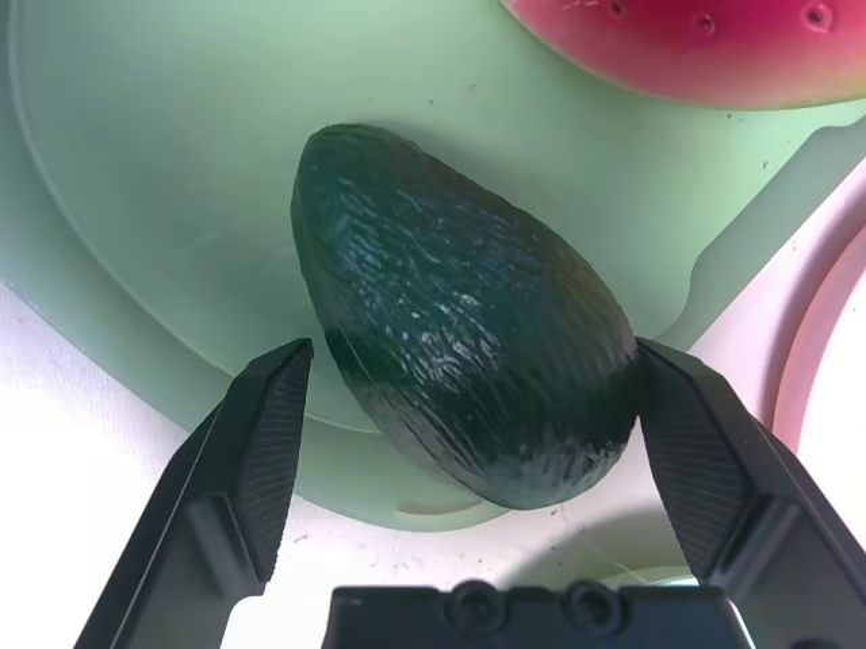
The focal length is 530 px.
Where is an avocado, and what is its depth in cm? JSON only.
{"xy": [485, 348], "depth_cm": 9.6}
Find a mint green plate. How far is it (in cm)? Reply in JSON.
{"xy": [157, 118], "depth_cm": 12.0}
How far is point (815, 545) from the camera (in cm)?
6.9
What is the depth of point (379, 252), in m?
0.104
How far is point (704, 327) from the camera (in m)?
0.159
